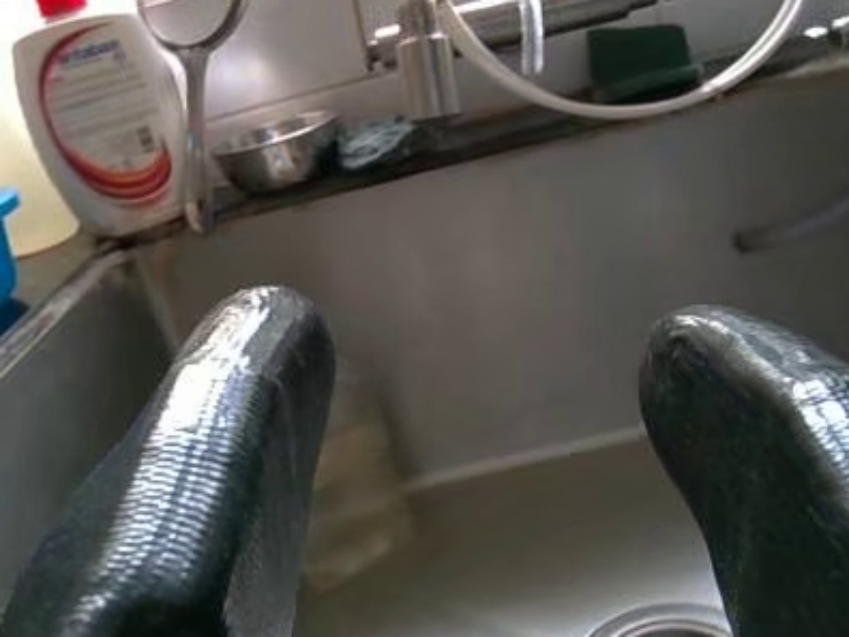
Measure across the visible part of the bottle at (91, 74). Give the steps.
Actual size ≈ 9.0 cm
Edges: (17, 85), (170, 63)
Apparent size = √((170 - 17)² + (85 - 63)²) = 155 px
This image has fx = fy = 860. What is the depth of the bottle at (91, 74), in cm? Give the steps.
Depth = focal length · actual size / apparent size = 860 · 9.0 / 155 = 49.9 cm
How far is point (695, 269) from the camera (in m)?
0.555
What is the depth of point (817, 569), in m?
0.065
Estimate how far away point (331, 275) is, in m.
0.554
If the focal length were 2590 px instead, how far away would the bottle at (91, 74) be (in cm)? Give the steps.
Depth = focal length · actual size / apparent size = 2590 · 9.0 / 155 = 150.4 cm
